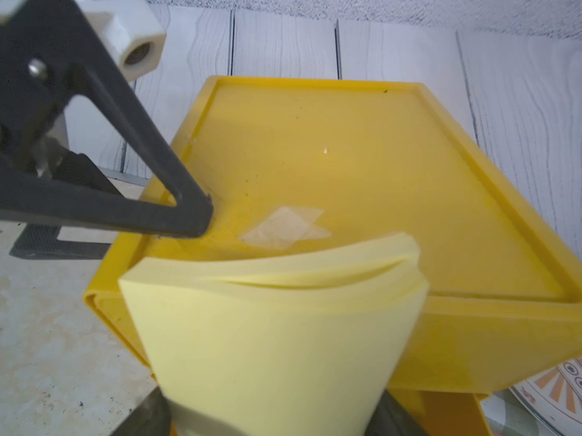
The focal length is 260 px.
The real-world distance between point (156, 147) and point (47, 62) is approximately 34 millimeters.
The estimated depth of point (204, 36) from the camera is 460 millimeters.
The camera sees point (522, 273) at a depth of 110 millimeters.
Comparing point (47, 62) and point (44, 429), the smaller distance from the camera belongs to point (47, 62).
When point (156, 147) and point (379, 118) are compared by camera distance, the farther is point (379, 118).
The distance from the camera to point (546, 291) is 105 millimeters.
